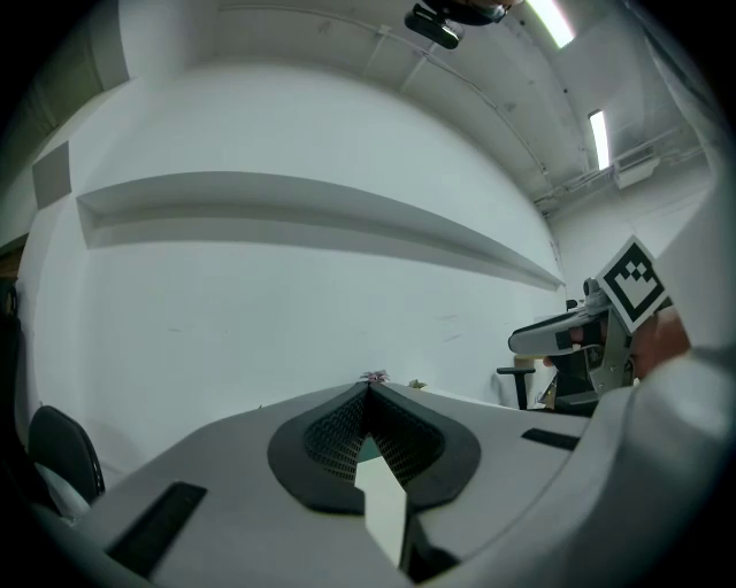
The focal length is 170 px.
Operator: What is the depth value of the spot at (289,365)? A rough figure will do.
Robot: 49 centimeters.
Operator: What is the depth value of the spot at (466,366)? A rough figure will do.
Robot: 79 centimeters.
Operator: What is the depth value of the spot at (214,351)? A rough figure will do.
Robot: 40 centimeters.
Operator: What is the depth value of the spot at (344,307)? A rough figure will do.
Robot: 60 centimeters.
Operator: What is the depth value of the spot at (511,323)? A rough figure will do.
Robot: 110 centimeters.
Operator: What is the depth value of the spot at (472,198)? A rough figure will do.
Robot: 90 centimeters.
